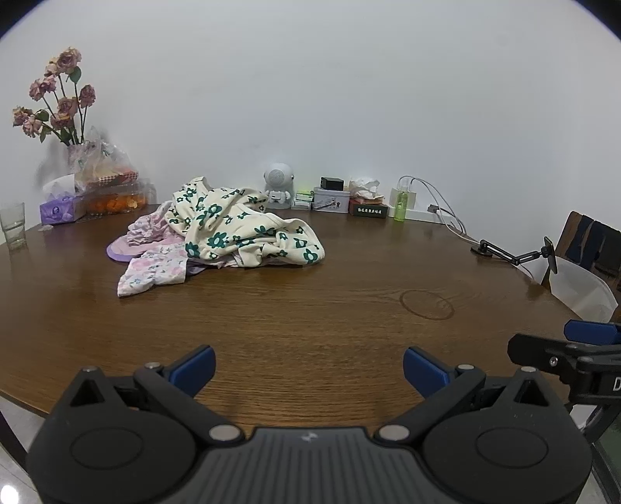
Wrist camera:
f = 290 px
(1) Is it the point at [265, 164] or the point at [457, 395] that's farther from the camera?
A) the point at [265, 164]
B) the point at [457, 395]
Solution: A
(2) i need the depth for the point at [169, 52]
A) 26.1 inches
B) 39.1 inches
Solution: A
(3) If I'm looking through this camera, how far away is the point at [106, 362]?
A) 8.4 inches
B) 38.3 inches
C) 13.9 inches
D) 23.1 inches
Solution: A
